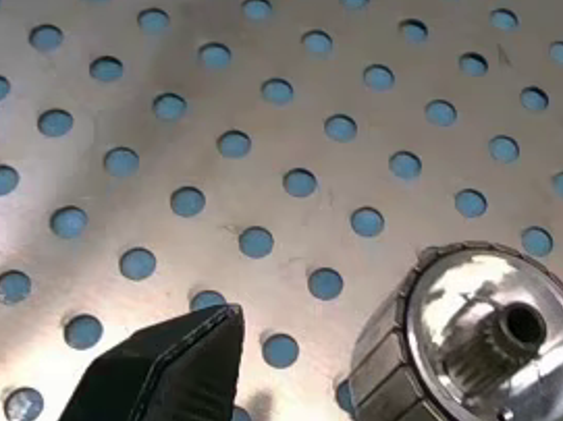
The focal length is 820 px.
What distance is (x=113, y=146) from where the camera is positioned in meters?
0.170

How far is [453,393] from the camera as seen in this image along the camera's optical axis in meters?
0.117

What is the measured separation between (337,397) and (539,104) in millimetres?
84

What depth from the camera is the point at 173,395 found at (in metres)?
0.081

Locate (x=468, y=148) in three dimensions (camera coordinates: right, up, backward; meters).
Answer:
(0.041, 0.013, -0.175)

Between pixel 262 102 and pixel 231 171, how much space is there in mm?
18

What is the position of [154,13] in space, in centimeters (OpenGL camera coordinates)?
(-2.7, 4.3, -18.6)

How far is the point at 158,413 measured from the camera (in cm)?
7.7

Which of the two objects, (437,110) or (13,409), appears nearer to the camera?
(13,409)

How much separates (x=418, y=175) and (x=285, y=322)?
0.043m

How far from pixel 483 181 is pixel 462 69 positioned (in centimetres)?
2.9

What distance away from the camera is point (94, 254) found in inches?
6.26

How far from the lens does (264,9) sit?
0.620ft

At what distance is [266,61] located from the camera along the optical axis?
0.595 feet

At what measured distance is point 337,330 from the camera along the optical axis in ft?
0.501

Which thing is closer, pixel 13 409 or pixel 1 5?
pixel 13 409

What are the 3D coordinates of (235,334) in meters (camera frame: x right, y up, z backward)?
(-0.005, -0.016, -0.103)

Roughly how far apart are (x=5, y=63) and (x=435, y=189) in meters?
0.092

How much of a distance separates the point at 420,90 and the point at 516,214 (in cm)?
3.6

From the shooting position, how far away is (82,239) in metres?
0.160
